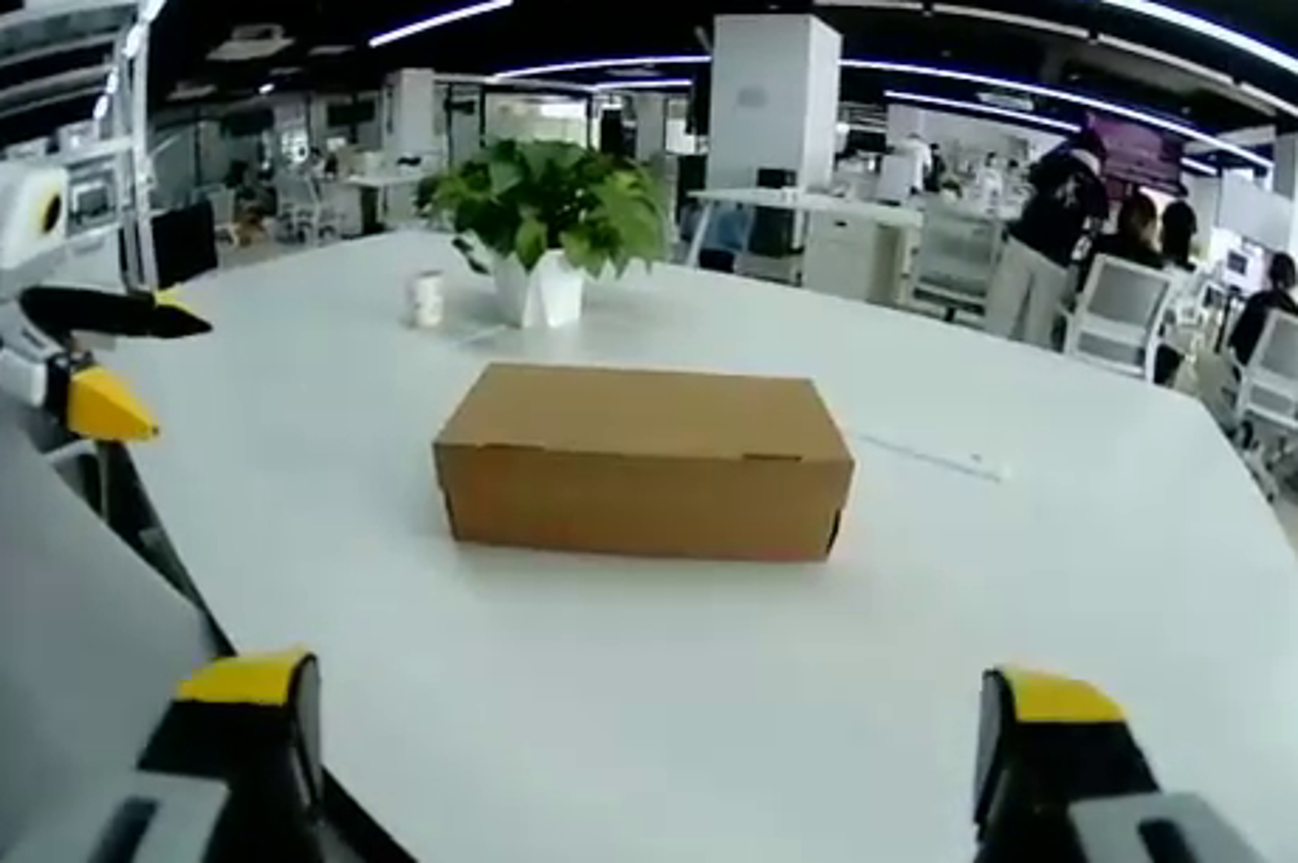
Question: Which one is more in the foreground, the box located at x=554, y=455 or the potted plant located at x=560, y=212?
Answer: the box

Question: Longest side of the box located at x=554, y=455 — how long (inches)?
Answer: 11.5 inches

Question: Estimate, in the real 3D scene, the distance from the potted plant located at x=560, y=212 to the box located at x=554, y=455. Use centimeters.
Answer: 52.0 centimeters

